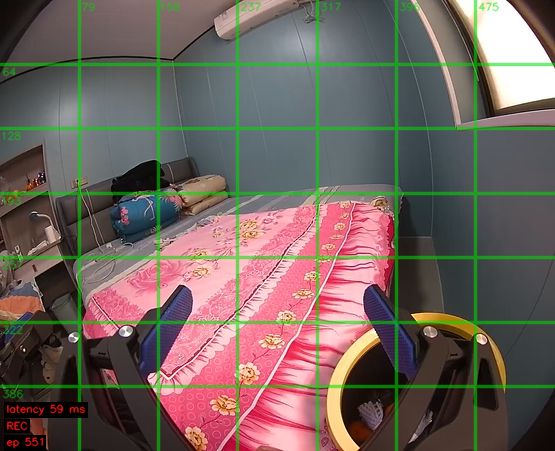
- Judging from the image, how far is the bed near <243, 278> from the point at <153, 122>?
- 2.50 m
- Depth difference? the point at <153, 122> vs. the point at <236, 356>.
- 1.73 m
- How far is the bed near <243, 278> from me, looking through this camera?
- 0.68 m
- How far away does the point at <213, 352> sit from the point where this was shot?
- 0.38 m
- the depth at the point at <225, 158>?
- 2.28 m
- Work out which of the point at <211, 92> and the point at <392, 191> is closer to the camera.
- the point at <392, 191>
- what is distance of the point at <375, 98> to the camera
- 1.31 m
